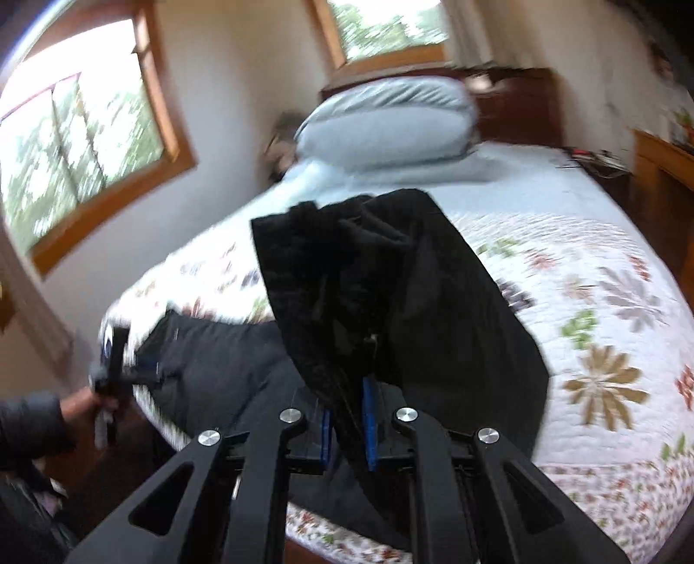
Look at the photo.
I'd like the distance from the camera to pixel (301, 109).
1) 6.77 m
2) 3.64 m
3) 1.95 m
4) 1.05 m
3)
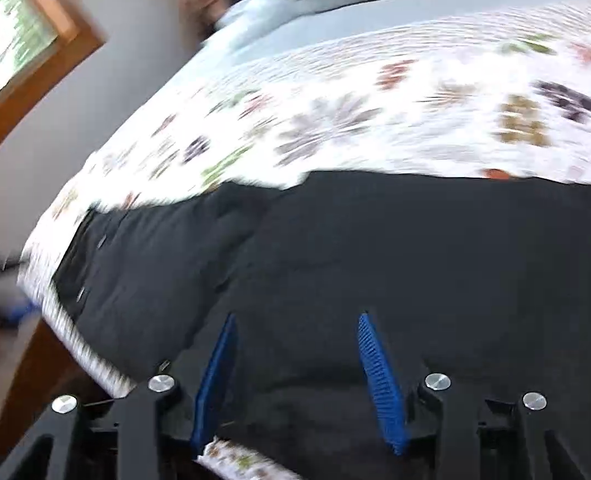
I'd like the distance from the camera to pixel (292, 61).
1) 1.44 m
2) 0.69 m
2)
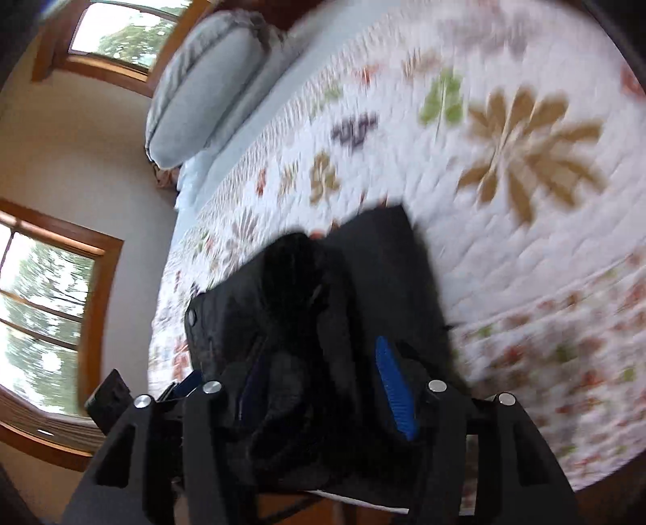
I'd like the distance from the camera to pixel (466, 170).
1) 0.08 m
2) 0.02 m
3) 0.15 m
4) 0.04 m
3)
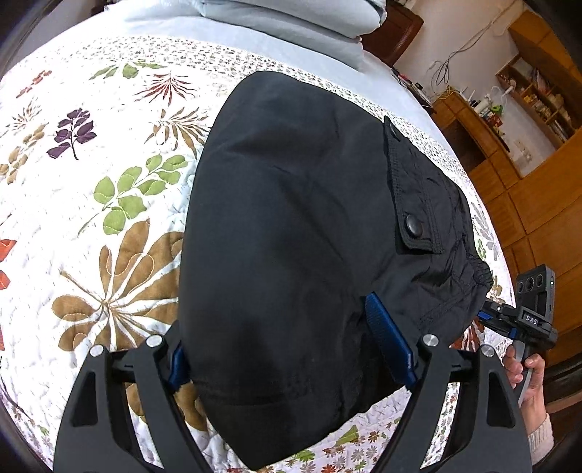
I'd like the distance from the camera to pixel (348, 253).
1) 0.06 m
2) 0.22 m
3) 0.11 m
3)
